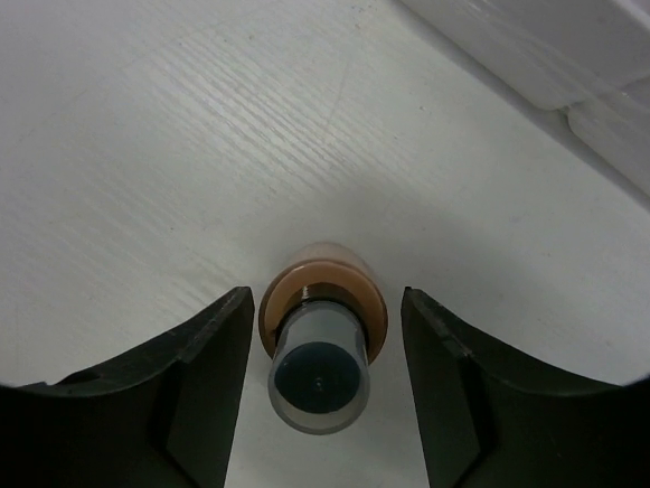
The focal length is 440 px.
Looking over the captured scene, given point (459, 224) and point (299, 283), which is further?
point (459, 224)

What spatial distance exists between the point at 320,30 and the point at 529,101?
0.277ft

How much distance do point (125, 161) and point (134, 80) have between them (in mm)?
31

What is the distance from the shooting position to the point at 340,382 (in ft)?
0.262

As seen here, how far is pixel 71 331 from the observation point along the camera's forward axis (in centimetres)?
17.7

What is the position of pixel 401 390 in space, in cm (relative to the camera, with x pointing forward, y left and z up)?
(17.8, -3.1, -5.9)

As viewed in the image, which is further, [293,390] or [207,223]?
[207,223]

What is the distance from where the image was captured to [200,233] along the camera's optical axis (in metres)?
0.172

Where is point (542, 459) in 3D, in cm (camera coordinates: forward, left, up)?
(5.6, -2.8, -2.7)

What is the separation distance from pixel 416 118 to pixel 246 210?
0.075 metres

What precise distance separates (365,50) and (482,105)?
0.050 m

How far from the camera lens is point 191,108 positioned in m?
0.168

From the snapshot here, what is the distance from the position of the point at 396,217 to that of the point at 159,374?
115 mm

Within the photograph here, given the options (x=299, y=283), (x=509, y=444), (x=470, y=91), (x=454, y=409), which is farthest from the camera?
(x=470, y=91)

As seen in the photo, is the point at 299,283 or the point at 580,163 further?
the point at 580,163

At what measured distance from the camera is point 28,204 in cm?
17.2

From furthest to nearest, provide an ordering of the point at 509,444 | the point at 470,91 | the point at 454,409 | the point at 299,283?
1. the point at 470,91
2. the point at 299,283
3. the point at 454,409
4. the point at 509,444

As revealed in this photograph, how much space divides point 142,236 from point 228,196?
3.8 centimetres

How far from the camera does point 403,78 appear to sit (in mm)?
166

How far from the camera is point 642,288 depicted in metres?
0.174

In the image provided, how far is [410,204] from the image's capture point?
0.561 ft

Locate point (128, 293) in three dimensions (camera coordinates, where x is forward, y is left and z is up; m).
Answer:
(0.175, 0.078, -0.020)

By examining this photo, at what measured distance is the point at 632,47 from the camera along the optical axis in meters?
0.106
